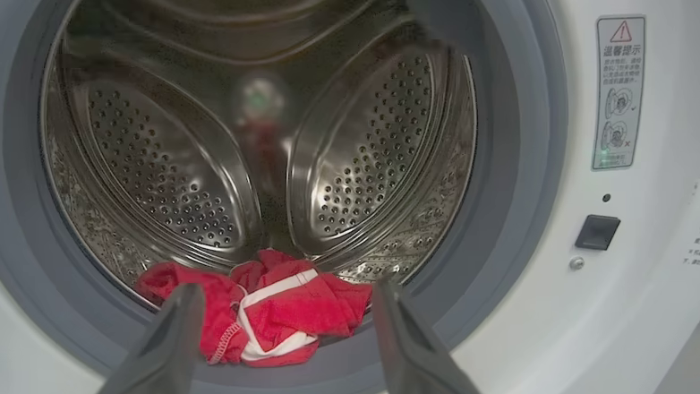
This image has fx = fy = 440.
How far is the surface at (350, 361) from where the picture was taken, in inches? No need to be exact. ~12 inches
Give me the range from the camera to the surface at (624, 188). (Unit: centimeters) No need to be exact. ~28 centimeters
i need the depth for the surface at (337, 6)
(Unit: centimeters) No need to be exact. ~55 centimeters
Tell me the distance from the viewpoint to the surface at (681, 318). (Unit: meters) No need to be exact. ~0.30 meters
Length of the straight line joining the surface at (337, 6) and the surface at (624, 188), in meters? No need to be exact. ~0.39 meters
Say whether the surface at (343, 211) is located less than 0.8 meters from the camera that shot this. yes
